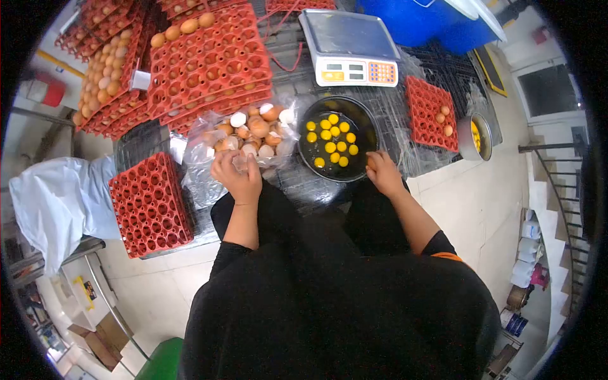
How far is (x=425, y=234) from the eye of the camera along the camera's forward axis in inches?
14.16

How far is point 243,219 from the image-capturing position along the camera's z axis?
0.357 metres

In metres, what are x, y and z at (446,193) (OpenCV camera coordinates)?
(0.820, 0.002, 0.848)

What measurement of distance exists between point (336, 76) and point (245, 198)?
49.4 centimetres

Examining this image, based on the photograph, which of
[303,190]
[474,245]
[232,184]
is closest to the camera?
[232,184]

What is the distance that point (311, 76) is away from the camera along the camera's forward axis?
23.76 inches

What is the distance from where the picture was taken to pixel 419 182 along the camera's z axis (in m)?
0.793

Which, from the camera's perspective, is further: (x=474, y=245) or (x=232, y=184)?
(x=474, y=245)

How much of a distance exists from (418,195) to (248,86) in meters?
0.871

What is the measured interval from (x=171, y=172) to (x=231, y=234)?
35.7 cm

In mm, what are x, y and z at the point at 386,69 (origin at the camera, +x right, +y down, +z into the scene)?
(330, -463, 561)

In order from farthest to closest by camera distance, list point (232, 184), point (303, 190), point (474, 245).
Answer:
point (474, 245) > point (303, 190) > point (232, 184)

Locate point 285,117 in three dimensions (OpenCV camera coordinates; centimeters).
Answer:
(-3.1, -19.7, 47.7)

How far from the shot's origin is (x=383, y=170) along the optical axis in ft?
1.437

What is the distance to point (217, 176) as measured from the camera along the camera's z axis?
0.347 metres

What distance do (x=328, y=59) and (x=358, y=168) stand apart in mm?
382

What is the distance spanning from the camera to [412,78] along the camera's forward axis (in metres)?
0.602

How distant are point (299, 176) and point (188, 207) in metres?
0.385

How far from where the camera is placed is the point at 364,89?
627 mm

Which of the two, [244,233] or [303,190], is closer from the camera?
[244,233]

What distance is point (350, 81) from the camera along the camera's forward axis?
1.855ft

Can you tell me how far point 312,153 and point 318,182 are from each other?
0.315ft
